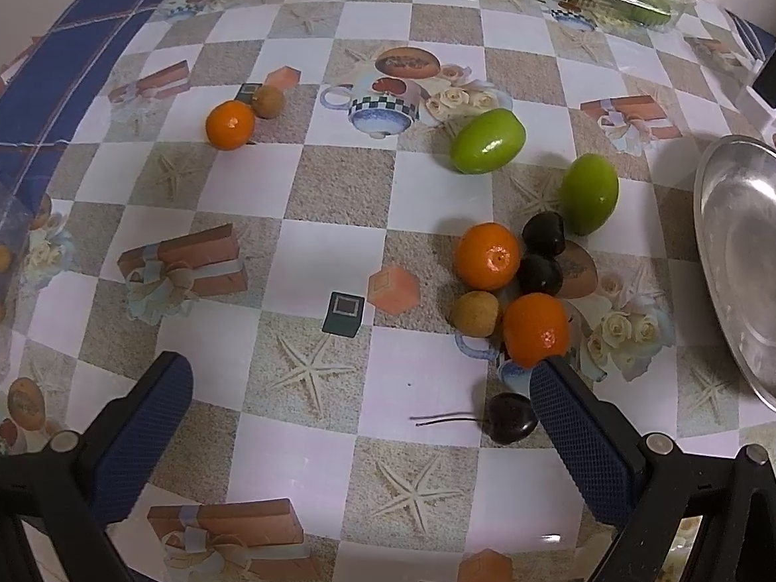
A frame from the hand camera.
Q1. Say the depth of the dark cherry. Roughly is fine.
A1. 18 cm

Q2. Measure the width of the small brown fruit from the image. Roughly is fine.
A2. 3 cm

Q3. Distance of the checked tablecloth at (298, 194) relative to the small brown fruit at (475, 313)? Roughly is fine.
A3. 14 cm

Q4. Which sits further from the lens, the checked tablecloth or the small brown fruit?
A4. The checked tablecloth

